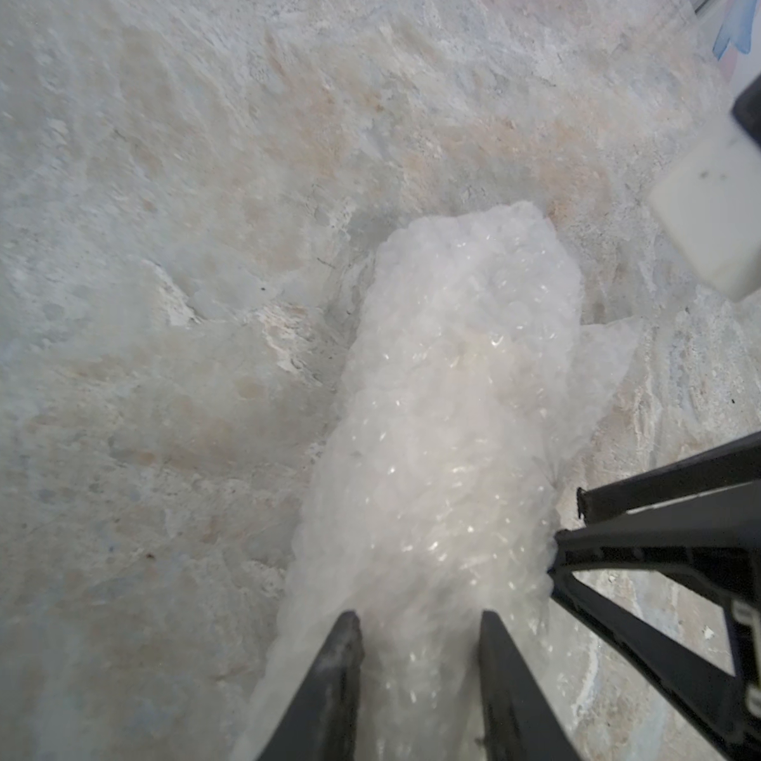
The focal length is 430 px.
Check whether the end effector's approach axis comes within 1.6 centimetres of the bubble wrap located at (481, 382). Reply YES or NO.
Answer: NO
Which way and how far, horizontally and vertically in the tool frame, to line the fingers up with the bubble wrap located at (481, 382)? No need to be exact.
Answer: 2 centimetres to the right, 3 centimetres up
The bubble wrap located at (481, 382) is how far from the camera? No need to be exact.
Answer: 12 centimetres
